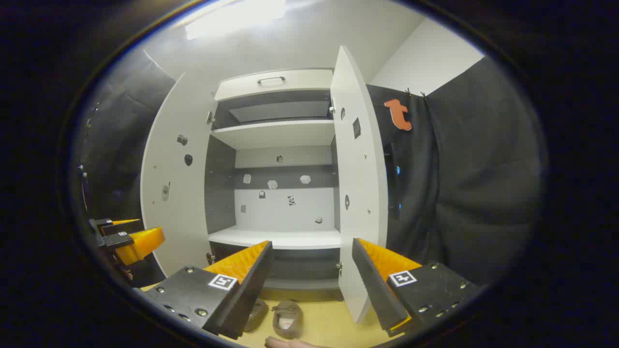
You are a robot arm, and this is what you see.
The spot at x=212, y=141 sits 51 cm from the camera.
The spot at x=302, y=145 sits 76 cm from the camera.
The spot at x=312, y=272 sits 54 cm from the camera.
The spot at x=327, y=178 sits 74 cm from the camera.
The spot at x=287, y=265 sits 61 cm from the camera.
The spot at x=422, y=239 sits 80 cm from the camera.
